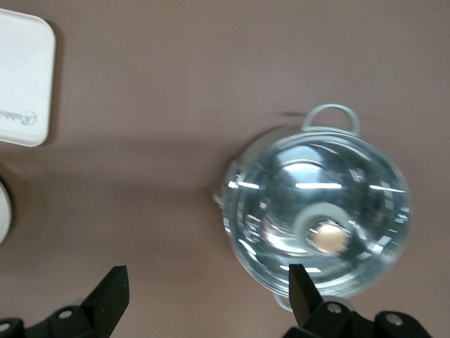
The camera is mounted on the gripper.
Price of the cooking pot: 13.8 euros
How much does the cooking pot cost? The cooking pot costs 13.8 euros.
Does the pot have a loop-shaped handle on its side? Yes, a loop-shaped handle sticks out from its side.
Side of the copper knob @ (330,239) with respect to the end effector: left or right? It's right for the copper knob @ (330,239).
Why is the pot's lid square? It isn't square; the lid is round.
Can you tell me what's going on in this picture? A shiny lidded pot sits on a plain brownish surface, seen from above. Parts of two white objects show at the left edge, and two black gripper fingers reach in from the bottom.
